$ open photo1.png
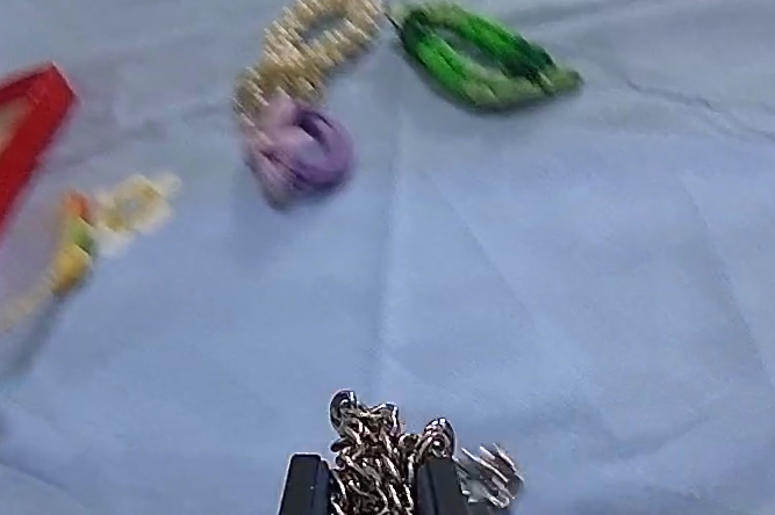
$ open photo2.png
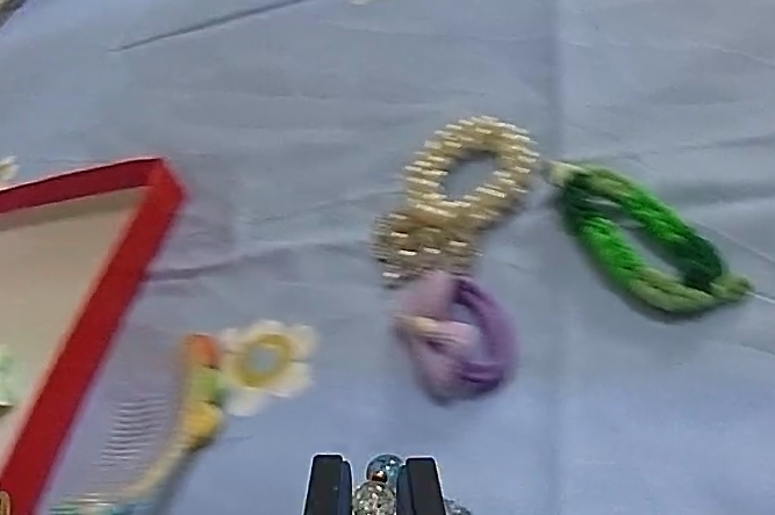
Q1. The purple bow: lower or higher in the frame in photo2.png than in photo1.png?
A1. lower

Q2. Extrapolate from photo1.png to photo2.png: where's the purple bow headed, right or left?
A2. right

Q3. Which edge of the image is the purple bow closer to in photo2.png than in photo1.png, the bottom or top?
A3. bottom

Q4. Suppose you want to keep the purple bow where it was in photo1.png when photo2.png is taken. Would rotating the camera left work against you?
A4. yes

